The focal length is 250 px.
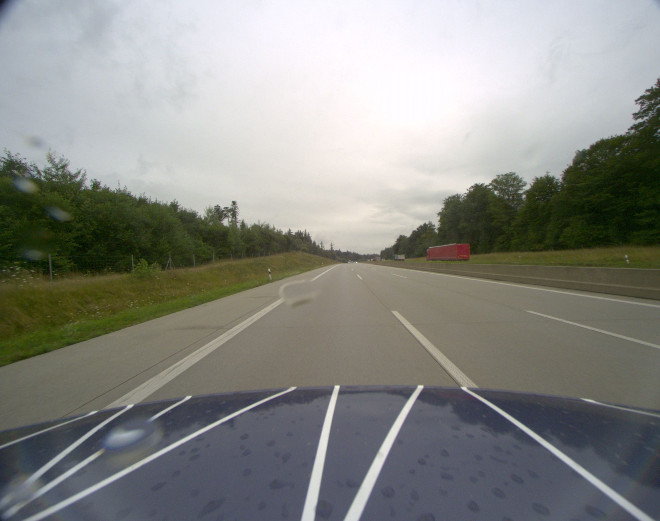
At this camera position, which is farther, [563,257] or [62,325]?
[563,257]

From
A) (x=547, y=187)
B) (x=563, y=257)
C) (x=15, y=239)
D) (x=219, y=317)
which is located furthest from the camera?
(x=547, y=187)

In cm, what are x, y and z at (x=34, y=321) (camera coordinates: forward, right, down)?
(771, -885, 185)

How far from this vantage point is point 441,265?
24.7 meters

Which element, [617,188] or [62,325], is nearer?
[62,325]

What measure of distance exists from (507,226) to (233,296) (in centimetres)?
8009

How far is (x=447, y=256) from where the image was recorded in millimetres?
51127

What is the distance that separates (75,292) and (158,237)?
79.1 feet

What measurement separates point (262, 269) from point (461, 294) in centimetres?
2602

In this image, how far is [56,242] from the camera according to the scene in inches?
777

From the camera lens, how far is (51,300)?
906 centimetres

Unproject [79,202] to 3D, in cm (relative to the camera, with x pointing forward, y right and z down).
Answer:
(2565, -2494, -581)

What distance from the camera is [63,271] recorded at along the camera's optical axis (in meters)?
19.2

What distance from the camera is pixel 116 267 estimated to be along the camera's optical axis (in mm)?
26598

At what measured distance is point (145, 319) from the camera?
771 centimetres

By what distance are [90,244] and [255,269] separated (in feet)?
51.7

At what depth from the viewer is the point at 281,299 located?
11153mm

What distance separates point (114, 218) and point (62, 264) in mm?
8924

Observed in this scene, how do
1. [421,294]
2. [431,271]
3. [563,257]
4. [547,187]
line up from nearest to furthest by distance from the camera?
[421,294] → [431,271] → [563,257] → [547,187]

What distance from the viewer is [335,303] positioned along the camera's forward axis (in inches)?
375

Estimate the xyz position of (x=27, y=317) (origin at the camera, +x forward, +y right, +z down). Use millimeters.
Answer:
(7781, -9126, 1746)

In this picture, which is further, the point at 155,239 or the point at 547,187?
the point at 547,187

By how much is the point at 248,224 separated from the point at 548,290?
258ft
